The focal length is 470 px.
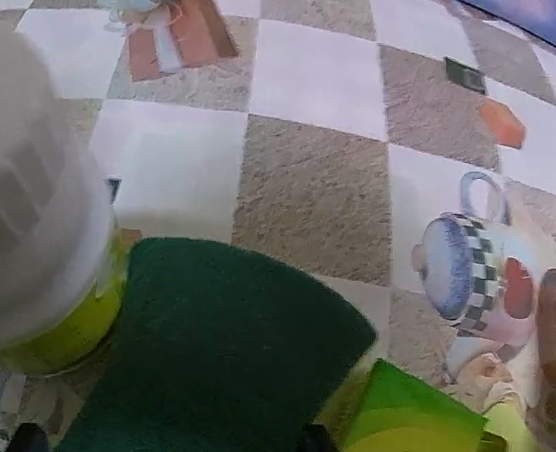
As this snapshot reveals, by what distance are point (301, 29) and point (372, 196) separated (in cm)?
10.0

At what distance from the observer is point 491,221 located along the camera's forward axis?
0.640 feet

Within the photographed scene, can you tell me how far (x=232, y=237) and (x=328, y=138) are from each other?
0.063 meters

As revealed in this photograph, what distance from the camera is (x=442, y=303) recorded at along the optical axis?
0.568 feet

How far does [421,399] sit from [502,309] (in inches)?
2.78

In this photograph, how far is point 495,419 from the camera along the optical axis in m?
0.156

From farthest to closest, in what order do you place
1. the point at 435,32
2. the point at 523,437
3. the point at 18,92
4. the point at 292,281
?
the point at 435,32, the point at 523,437, the point at 292,281, the point at 18,92

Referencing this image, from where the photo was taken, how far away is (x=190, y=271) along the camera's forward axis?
0.424 feet

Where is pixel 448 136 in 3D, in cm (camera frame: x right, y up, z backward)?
(8.3, 4.4, -21.1)

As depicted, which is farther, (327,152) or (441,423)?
(327,152)

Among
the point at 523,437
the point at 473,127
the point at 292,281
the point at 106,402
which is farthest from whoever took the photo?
the point at 473,127

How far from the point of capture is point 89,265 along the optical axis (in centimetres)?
9.1

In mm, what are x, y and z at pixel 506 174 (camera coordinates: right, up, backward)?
(113, 29, -209)

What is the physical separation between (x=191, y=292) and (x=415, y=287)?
91mm

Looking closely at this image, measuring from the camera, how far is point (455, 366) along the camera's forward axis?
0.535ft

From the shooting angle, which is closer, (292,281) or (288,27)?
(292,281)

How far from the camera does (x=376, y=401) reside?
130mm

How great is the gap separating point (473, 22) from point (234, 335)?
0.263 m

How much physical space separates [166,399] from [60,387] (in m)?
0.049

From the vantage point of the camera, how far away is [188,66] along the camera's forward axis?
0.203 meters

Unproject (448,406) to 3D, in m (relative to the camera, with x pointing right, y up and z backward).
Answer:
(0.056, -0.053, -0.132)

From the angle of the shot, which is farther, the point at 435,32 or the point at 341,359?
the point at 435,32

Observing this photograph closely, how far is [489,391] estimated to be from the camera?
16.1 cm
